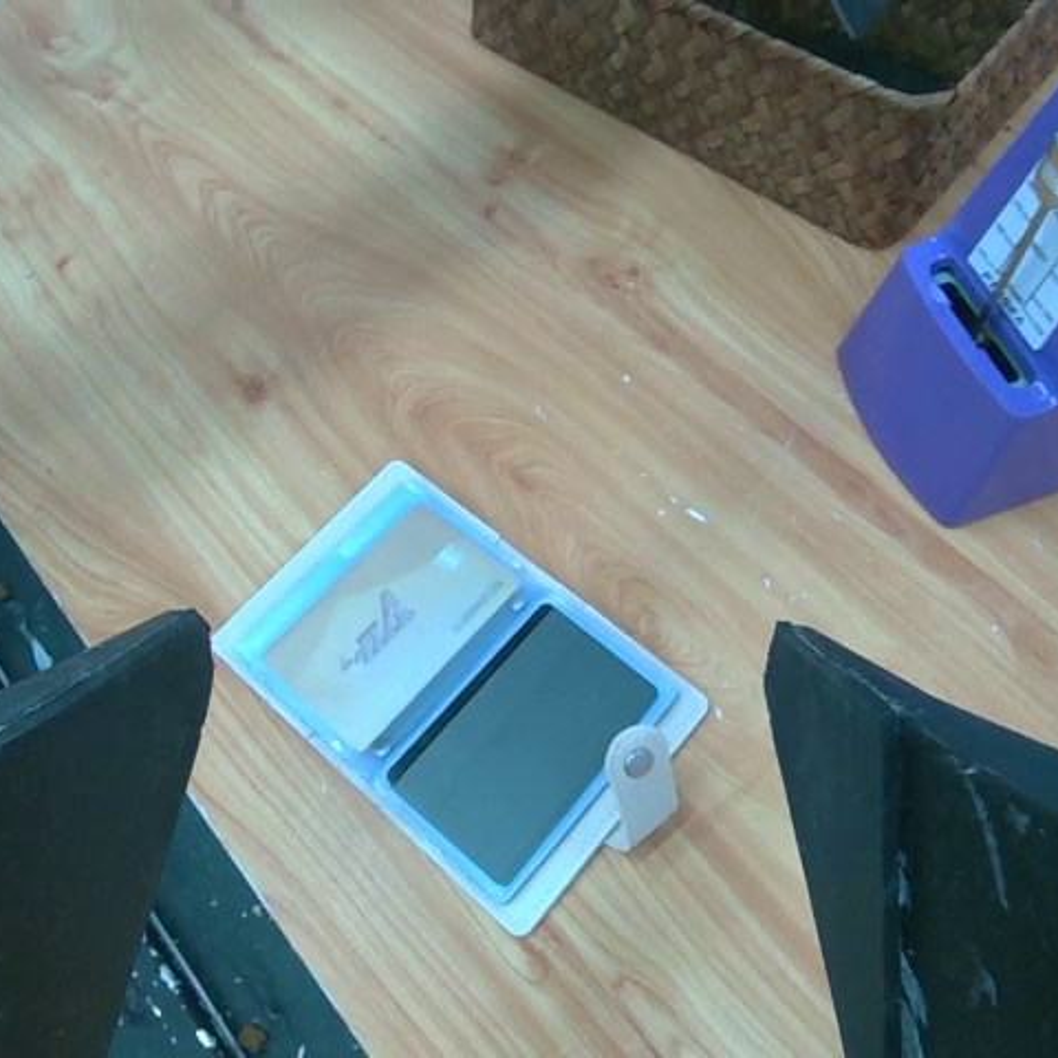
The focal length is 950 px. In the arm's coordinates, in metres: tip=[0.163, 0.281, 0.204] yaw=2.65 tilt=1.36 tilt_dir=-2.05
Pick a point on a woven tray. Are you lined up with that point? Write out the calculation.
Woven tray: at (851, 148)
Going straight down, the gripper lands at: (544, 840)
Offset right in the picture ~ 0.133 m
Offset up in the picture ~ 0.266 m
Picture right, in the arm's axes = (cos(yaw), sin(yaw)) = (cos(2.65), sin(2.65)) = (-0.882, 0.472)
Picture up, in the arm's axes = (-sin(yaw), cos(yaw)) = (-0.472, -0.882)
Move = offset right * picture right + offset up * picture up = 0.133 * (-0.882, 0.472) + 0.266 * (-0.472, -0.882) = (-0.243, -0.172) m
Goal = tip + move = (0.163, 0.281) + (-0.243, -0.172) = (-0.080, 0.109) m
Distance to move = sqrt((-0.243)**2 + (-0.172)**2) = 0.298 m
Lined up (within 0.02 m)? 0.298 >= 0.02, so no
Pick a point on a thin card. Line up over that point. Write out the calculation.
Thin card: at (397, 616)
Going straight down, the gripper lands at: (544, 840)
Offset right in the picture ~ -0.053 m
Offset up in the picture ~ 0.080 m
Picture right, in the arm's axes = (cos(yaw), sin(yaw)) = (cos(2.65), sin(2.65)) = (-0.882, 0.472)
Picture up, in the arm's axes = (-sin(yaw), cos(yaw)) = (-0.472, -0.882)
Move = offset right * picture right + offset up * picture up = -0.053 * (-0.882, 0.472) + 0.080 * (-0.472, -0.882) = (0.009, -0.096) m
Goal = tip + move = (0.163, 0.281) + (0.009, -0.096) = (0.172, 0.185) m
Distance to move = sqrt(0.009**2 + (-0.096)**2) = 0.096 m
Lined up before the move (within 0.02 m)? 0.096 >= 0.02, so no
